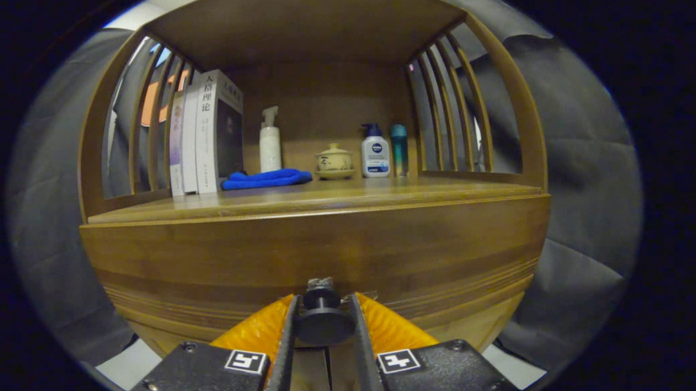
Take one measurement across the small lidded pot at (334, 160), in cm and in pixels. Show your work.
Actual size: about 7.2 cm
Edge pixels: (316, 161), (353, 161)
Size in the image = 353 - 316 = 37 px
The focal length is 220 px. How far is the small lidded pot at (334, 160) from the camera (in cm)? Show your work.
Distance from the camera = focal length * actual size / size in the image = 220 * 7.2 / 37 = 42.8 cm
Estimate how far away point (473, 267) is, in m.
0.147
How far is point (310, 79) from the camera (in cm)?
42.2
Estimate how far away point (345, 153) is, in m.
0.399
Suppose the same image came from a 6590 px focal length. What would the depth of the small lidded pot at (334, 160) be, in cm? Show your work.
Distance from the camera = focal length * actual size / size in the image = 6590 * 7.2 / 37 = 1282.4 cm
